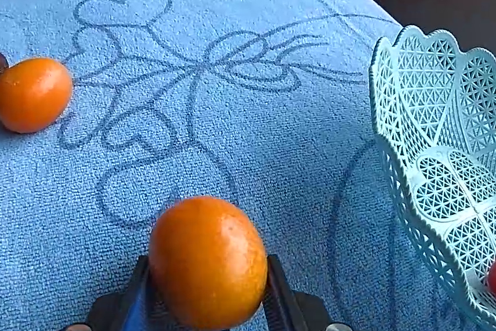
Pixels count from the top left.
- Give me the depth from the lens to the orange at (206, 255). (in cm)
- Somewhere near 9.7 cm.
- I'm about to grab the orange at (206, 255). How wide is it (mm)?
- I'd put it at 35 mm.
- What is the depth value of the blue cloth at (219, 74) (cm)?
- Looks like 20.7 cm.
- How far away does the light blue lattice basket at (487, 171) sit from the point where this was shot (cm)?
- The light blue lattice basket at (487, 171) sits about 19.9 cm away.
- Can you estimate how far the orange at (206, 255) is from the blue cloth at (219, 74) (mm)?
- About 137 mm apart.
